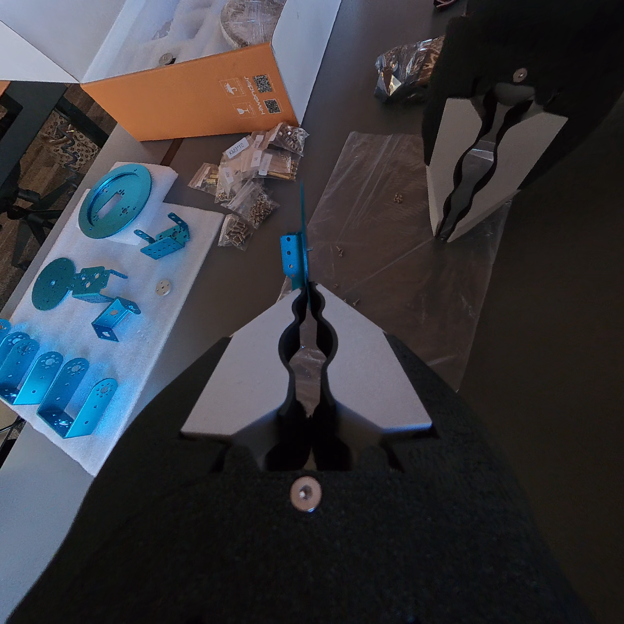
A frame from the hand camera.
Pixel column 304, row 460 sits 0.219 m from the camera.
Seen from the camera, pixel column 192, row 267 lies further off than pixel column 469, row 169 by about 0.060 m.
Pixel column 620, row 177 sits 0.209 m from the camera.
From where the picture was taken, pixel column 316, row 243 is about 0.273 m away.
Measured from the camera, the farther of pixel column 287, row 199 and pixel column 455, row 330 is pixel column 287, row 199.
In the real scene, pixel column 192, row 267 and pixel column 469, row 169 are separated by 0.306 m, point to point.
